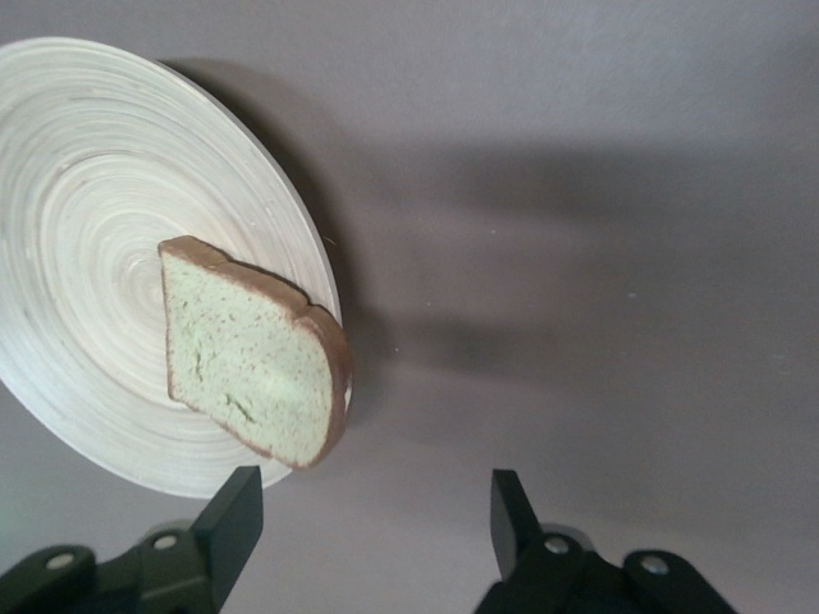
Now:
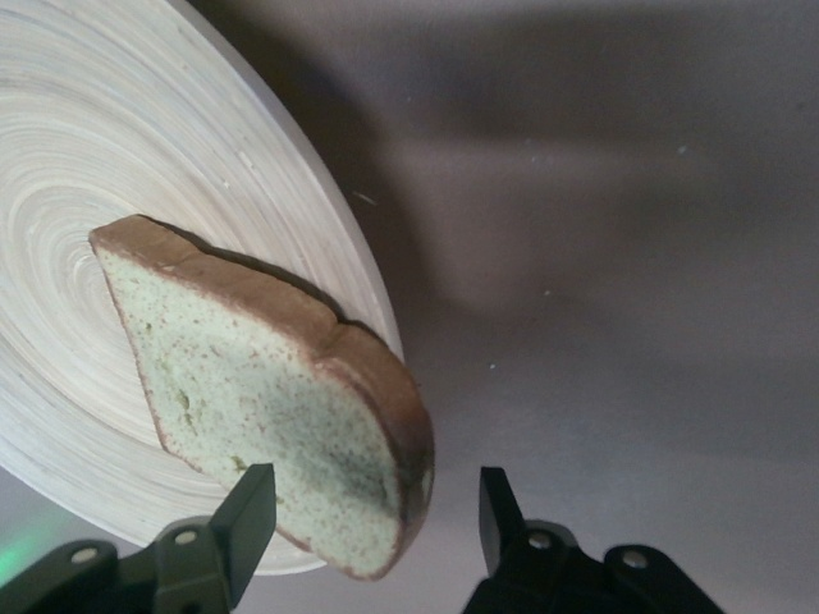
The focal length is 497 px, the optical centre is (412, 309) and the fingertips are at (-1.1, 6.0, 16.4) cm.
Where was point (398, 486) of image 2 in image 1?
[332, 393]
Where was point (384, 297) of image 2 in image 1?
[335, 290]
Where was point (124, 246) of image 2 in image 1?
[184, 252]
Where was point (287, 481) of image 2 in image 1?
[263, 403]
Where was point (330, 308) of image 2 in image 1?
[304, 296]
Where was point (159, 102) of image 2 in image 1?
[223, 176]
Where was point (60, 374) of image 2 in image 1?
[94, 343]
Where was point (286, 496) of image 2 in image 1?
[260, 415]
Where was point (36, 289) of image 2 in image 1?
[95, 279]
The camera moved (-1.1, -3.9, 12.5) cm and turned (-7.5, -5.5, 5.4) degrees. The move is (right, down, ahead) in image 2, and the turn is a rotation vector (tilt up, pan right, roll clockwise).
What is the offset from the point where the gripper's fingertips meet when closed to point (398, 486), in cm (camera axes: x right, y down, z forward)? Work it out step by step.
In image 1: (332, 393)
Lens distortion: small
With the camera's turn undone = (332, 393) rotated by (7.5, 5.5, -5.4) degrees = (386, 331)
Parallax in y = 331 - 486 = -155 px
Pixels from centre = 331 - 309 = 22 px
Depth = (focal length · move down - pixels from centre · move ahead) / parallax = (497 · (-3.9) - 22 · 12.5) / (-155) = (-1938.3 - 275) / (-155) = -2213.3 / (-155) = 14.3 cm
Right of the camera = (x - centre x) · depth / focal length = (398 - 412) · 14.3 / 497 = -0.4 cm
Down from the camera = (y - centre y) · depth / focal length = (486 - 309) · 14.3 / 497 = 5.1 cm
From the fingertips = (right, down, depth) - fingertips = (-0.4, 5.1, 14.3) - (-1.1, 6.0, 16.4) = (0.7, -0.9, -2.1) cm
Would the fingertips close on that exact spot? maybe
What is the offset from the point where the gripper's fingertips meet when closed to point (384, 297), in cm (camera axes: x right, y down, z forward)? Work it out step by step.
In image 1: (335, 290)
Lens distortion: small
With the camera's turn undone = (335, 290) rotated by (7.5, 5.5, -5.4) degrees = (378, 230)
Parallax in y = 230 - 297 = -67 px
Pixels from centre = 230 - 309 = -79 px
Depth = (focal length · move down - pixels from centre · move ahead) / parallax = (497 · (-3.9) - (-79) · 12.5) / (-67) = (-1938.3 - (-987.5)) / (-67) = -950.8 / (-67) = 14.2 cm
Right of the camera = (x - centre x) · depth / focal length = (384 - 412) · 14.2 / 497 = -0.8 cm
Down from the camera = (y - centre y) · depth / focal length = (297 - 309) · 14.2 / 497 = -0.3 cm
From the fingertips = (right, down, depth) - fingertips = (-0.8, -0.3, 14.2) - (-1.1, 6.0, 16.4) = (0.3, -6.3, -2.2) cm
Would the fingertips close on that exact spot? no
